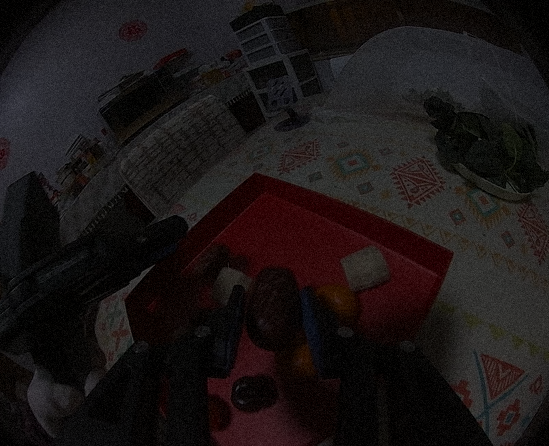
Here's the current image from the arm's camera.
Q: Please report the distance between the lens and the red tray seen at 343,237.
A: 190 millimeters.
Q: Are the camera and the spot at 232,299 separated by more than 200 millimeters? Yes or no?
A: No.
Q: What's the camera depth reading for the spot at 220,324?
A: 84 millimeters.
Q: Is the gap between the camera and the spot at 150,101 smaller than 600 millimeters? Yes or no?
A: No.
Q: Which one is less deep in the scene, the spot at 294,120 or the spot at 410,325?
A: The spot at 410,325.
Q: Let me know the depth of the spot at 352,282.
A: 138 millimeters.
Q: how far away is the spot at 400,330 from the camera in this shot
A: 121 millimeters.
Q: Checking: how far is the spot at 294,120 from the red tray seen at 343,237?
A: 346 millimeters.
